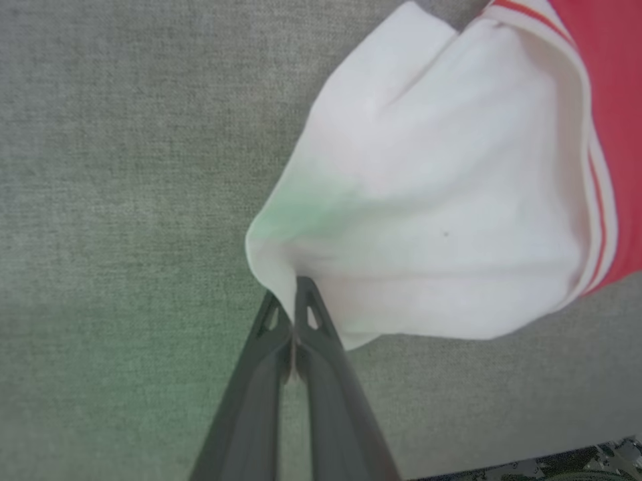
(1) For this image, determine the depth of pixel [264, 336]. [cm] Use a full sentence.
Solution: Pixel [264, 336] is at a depth of 7.3 cm.
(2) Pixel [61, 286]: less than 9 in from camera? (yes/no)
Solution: Yes.
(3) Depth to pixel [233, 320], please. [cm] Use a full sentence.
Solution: Relative to the camera, pixel [233, 320] sits at a depth of 10.3 cm.
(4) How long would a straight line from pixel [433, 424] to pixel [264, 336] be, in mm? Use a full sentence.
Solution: From pixel [433, 424] to pixel [264, 336] it is 103 mm.
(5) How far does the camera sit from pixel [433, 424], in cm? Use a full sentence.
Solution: The depth of pixel [433, 424] is 13.8 cm.
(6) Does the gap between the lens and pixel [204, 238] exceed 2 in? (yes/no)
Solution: Yes.
